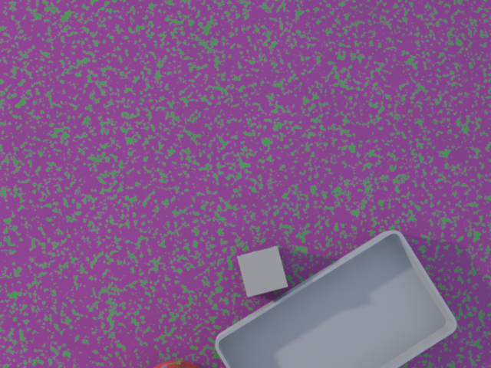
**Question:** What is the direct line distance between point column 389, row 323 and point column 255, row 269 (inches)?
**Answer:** 5.0 inches

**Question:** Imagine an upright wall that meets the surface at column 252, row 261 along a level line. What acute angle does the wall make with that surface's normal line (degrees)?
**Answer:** 0 deg

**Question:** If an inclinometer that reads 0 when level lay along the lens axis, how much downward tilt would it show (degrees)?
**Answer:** 84 deg

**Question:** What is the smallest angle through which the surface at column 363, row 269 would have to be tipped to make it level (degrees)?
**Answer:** 0 deg

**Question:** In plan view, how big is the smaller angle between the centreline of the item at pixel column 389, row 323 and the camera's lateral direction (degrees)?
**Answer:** 31 deg

